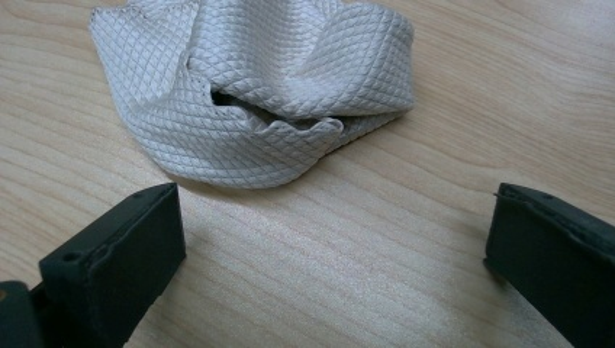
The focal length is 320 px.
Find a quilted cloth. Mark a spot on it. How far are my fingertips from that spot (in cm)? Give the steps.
Where the fingertips would meet: at (331, 192), depth ≈ 11.2 cm
Quilted cloth: at (254, 81), depth ≈ 8.6 cm
Ahead = object depth - fingertip depth = 8.6 - 11.2 = -2.6 cm
Right of the fingertips ≈ -2.3 cm
Down from the fingertips ≈ -3.2 cm
Straight-line distance = sqrt(ahead^2 + right^2 + down^2) = sqrt((-2.6)^2 + (-2.3)^2 + (-3.2)^2) = 4.7 cm
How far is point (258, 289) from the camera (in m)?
0.093
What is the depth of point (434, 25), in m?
0.141
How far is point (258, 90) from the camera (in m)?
0.086
